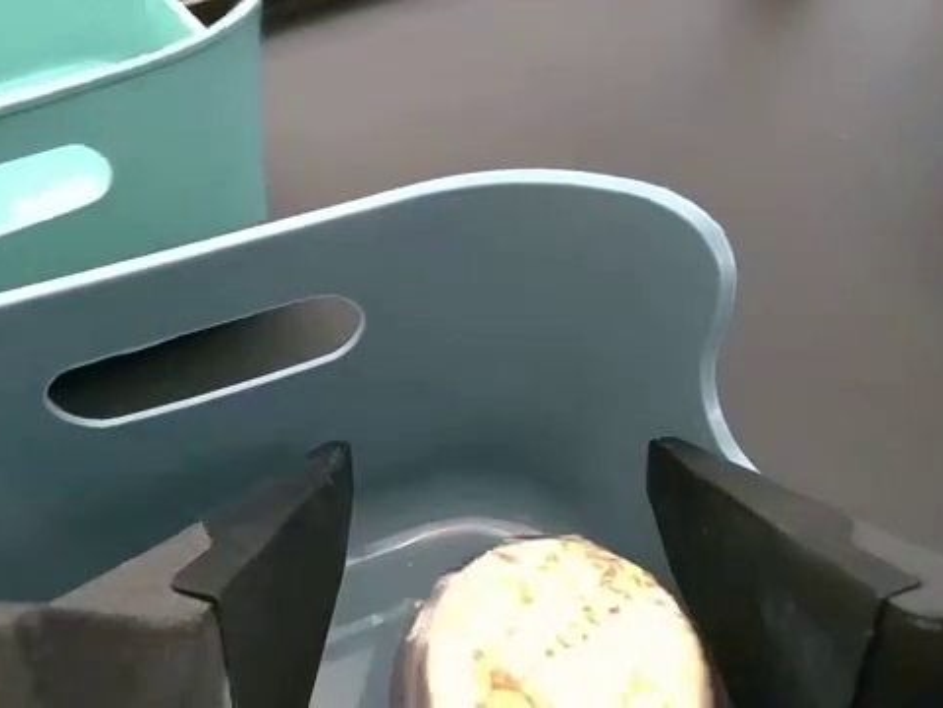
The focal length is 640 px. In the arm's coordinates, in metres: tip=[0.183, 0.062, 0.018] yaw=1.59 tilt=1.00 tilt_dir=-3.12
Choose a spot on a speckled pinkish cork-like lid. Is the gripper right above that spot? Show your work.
Speckled pinkish cork-like lid: pixel (558, 620)
Where the gripper would land: (482, 555)
Gap right in the picture ≈ 0.003 m
Gap up in the picture ≈ -0.031 m
Picture right, in the arm's axes = (cos(yaw), sin(yaw)) = (cos(1.59), sin(1.59)) = (-0.019, 1.000)
Picture up, in the arm's axes = (-sin(yaw), cos(yaw)) = (-1.000, -0.019)
Move = gap right × picture right + gap up × picture up = 0.003 × (-0.019, 1.000) + (-0.031) × (-1.000, -0.019) = (0.031, 0.004) m
Goal = tip + move = (0.183, 0.062) + (0.031, 0.004) = (0.214, 0.066) m
Length of the move = √(0.031² + 0.004²) = 0.031 m
Lined up (within 0.02 m)? 0.031 ≥ 0.02, so no
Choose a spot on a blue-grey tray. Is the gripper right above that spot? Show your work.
Blue-grey tray: pixel (450, 337)
Where the gripper would land: (482, 555)
Gap right in the picture ≈ -0.008 m
Gap up in the picture ≈ 0.025 m
Picture right, in the arm's axes = (cos(yaw), sin(yaw)) = (cos(1.59), sin(1.59)) = (-0.019, 1.000)
Picture up, in the arm's axes = (-sin(yaw), cos(yaw)) = (-1.000, -0.019)
Move = gap right × picture right + gap up × picture up = -0.008 × (-0.019, 1.000) + 0.025 × (-1.000, -0.019) = (-0.025, -0.008) m
Goal = tip + move = (0.183, 0.062) + (-0.025, -0.008) = (0.158, 0.054) m
Length of the move = √((-0.025)² + (-0.008)²) = 0.026 m
Lined up (within 0.02 m)? 0.026 ≥ 0.02, so no
